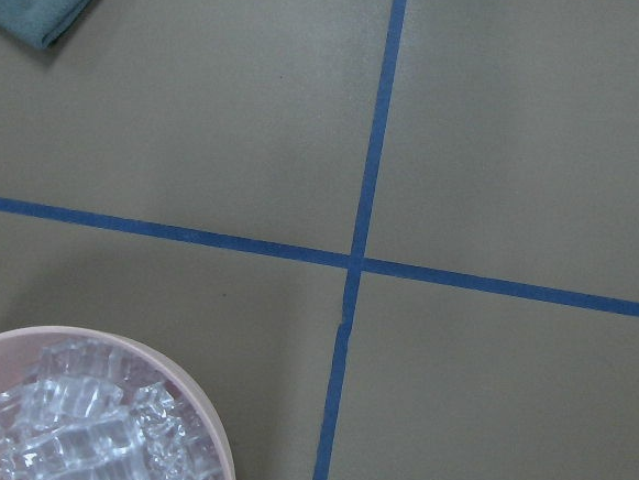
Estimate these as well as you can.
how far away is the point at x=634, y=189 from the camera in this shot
36.1 cm
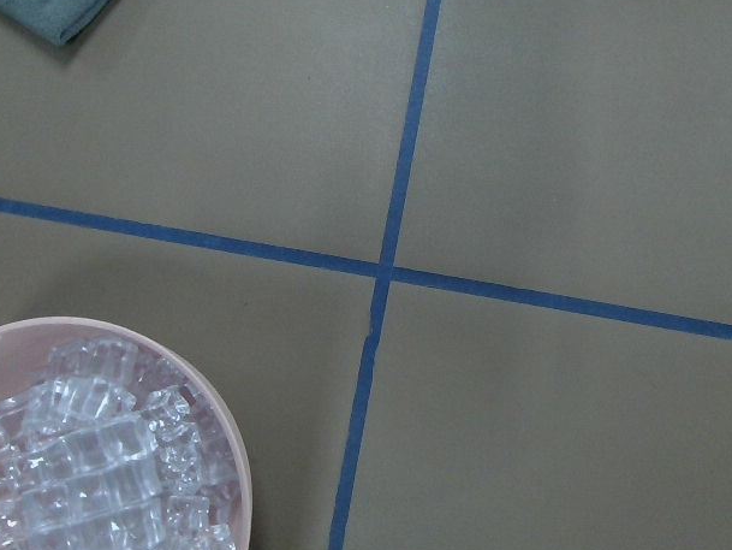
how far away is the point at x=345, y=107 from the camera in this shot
39.1 cm
